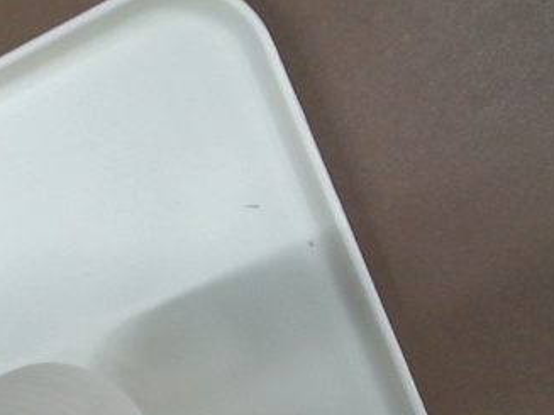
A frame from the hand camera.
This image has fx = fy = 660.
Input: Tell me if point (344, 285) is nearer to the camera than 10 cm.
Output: no
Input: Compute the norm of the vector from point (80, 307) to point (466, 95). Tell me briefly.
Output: Best guess: 14.1 cm.
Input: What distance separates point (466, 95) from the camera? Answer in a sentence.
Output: It's roughly 21.3 cm from the lens.
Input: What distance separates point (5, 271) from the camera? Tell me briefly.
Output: Estimated at 21.8 cm.
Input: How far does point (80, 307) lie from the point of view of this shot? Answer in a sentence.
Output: Point (80, 307) sits about 21.7 cm away.
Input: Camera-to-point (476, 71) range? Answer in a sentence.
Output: The depth is 21.3 cm.
